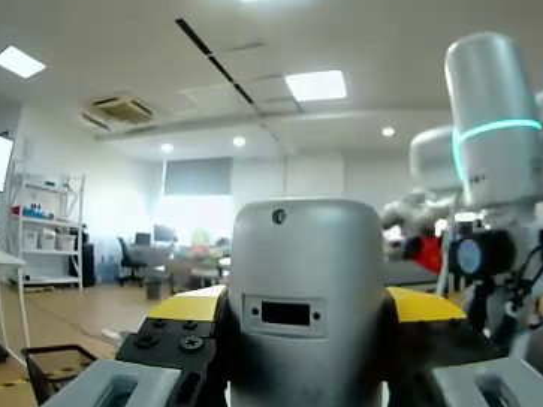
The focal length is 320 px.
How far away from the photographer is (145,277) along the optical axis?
480.2cm

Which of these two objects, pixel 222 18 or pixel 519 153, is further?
pixel 222 18

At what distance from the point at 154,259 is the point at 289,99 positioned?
12.226 ft

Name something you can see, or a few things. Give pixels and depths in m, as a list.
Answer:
- probe (310, 279): 0.084 m

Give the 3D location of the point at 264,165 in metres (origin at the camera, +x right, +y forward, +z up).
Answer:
(-0.133, 5.521, 0.662)

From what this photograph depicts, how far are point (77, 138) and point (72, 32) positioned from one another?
2.865 meters

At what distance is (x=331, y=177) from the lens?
5237 mm

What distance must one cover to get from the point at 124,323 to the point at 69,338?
0.819m

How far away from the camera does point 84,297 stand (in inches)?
147.62

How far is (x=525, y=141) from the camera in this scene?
0.726 ft

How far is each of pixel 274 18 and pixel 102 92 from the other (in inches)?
97.17

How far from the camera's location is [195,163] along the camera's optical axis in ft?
19.048

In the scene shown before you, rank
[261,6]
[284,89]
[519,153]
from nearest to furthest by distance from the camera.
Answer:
[519,153], [261,6], [284,89]

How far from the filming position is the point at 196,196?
572.4 centimetres

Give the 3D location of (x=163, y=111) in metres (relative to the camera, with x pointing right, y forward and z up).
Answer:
(-1.520, 4.089, 1.217)

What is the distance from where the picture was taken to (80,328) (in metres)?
2.494

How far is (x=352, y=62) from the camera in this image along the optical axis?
2.796 m

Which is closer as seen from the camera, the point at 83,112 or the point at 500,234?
the point at 500,234
